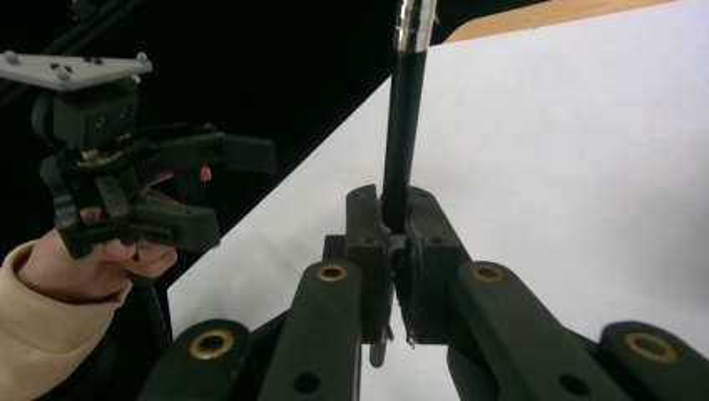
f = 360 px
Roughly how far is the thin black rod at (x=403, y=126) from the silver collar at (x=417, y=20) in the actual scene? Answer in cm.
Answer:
2.2 centimetres
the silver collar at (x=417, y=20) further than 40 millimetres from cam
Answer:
Yes
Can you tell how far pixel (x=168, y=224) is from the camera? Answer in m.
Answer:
0.199 metres
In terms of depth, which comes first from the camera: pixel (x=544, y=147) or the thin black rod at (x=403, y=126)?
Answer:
The thin black rod at (x=403, y=126)
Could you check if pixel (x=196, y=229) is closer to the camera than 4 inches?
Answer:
No
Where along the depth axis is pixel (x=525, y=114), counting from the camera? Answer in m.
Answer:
0.279 metres
